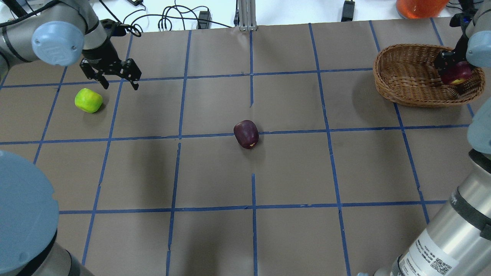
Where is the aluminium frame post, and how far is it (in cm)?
(246, 8), 97.2 cm
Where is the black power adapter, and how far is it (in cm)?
(347, 13), 115.2 cm
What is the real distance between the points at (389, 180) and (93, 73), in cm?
90.6
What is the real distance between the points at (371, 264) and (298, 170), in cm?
31.4
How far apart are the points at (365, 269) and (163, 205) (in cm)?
58.7
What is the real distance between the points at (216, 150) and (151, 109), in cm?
28.8
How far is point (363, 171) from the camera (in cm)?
80.9
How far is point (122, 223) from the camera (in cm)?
78.5
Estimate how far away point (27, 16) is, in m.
0.479
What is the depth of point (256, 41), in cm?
104.2
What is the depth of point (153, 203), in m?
0.803
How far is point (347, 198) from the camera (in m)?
0.780
